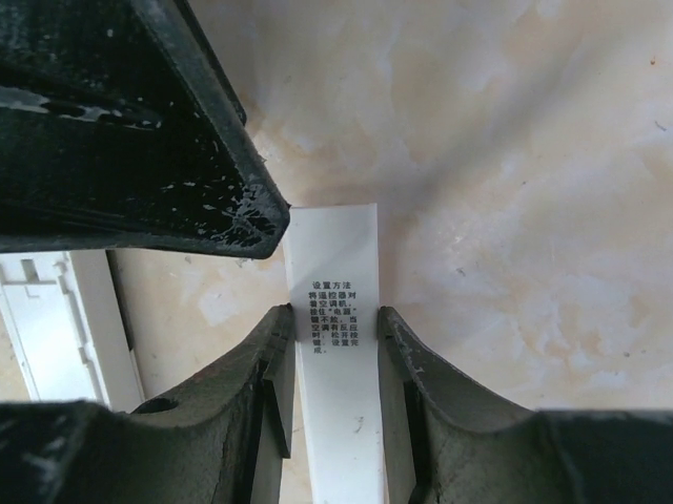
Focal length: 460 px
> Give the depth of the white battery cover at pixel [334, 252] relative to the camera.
5.7 inches
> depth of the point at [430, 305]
6.1 inches
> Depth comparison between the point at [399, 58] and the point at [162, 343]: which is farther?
the point at [162, 343]
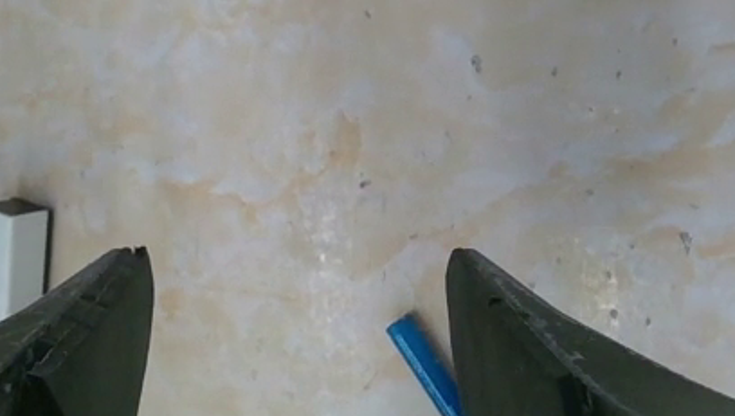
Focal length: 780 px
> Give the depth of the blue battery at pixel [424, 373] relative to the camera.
10.9 inches
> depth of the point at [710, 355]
9.5 inches
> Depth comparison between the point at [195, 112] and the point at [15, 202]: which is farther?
the point at [15, 202]
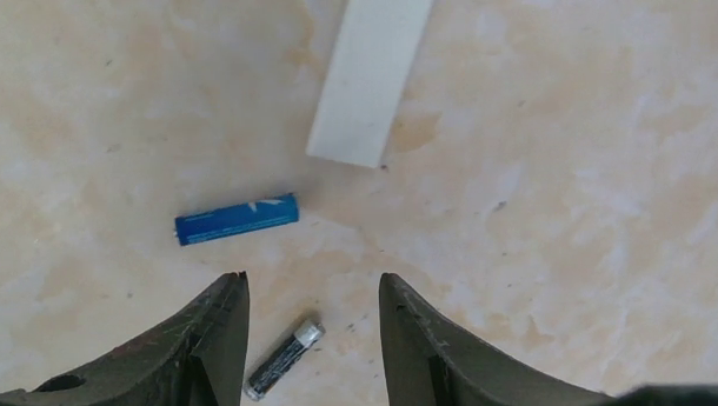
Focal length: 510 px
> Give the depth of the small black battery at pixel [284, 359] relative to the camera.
8.1 inches
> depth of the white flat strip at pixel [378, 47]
6.8 inches
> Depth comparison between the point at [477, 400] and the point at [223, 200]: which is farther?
the point at [223, 200]
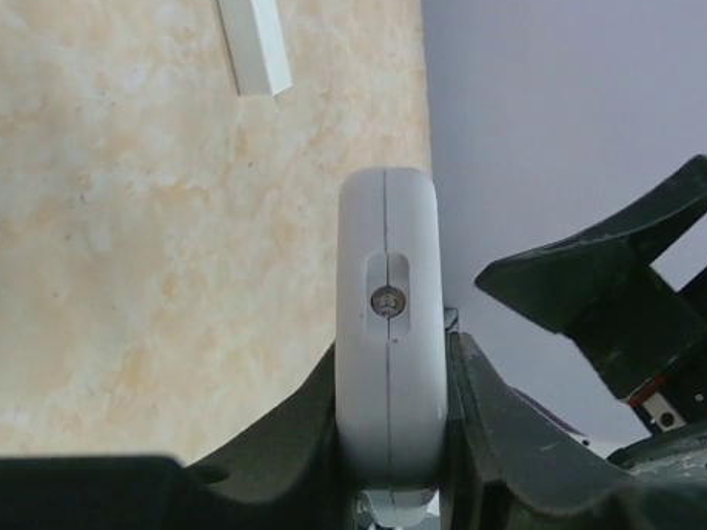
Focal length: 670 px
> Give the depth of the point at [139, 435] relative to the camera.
13.7 inches
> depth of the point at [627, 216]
10.6 inches
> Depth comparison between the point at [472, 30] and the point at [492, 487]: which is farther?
the point at [472, 30]
